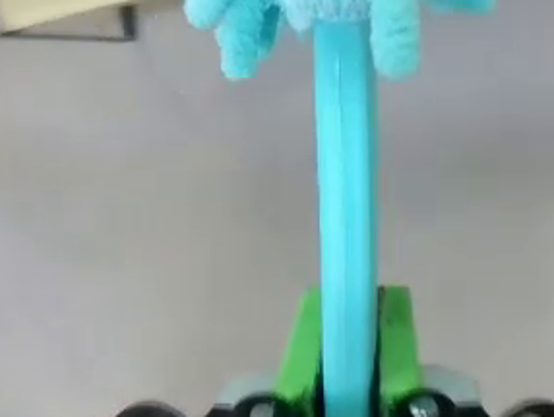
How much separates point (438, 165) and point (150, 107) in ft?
0.834

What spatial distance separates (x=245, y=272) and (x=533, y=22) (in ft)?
1.020

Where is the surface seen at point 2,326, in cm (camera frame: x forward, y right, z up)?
(74.4, -30.4, -13.6)

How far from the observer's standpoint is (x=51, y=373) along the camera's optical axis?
2.383 feet

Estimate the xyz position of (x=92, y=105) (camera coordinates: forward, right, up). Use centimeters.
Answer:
(63.2, -17.1, 9.2)

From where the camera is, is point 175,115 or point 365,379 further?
point 175,115

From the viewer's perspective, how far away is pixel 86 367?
27.67 inches

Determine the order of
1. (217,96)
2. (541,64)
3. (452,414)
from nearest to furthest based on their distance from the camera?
(452,414) < (541,64) < (217,96)

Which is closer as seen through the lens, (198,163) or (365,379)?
(365,379)

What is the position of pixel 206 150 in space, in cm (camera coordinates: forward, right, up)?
(59.3, -6.0, 4.8)

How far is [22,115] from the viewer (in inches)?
26.36

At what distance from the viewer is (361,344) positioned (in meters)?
0.124

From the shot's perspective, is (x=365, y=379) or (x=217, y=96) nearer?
(x=365, y=379)

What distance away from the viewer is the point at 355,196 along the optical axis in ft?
0.407

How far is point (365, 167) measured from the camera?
4.90 inches

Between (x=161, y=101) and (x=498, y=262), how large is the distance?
0.310 metres

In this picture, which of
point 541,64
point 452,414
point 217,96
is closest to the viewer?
point 452,414

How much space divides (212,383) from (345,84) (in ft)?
1.818

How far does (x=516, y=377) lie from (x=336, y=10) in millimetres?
473

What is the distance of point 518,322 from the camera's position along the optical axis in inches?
20.32

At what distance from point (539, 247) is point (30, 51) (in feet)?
1.621

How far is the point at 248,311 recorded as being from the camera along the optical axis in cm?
61.0

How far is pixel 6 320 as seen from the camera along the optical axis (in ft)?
2.429
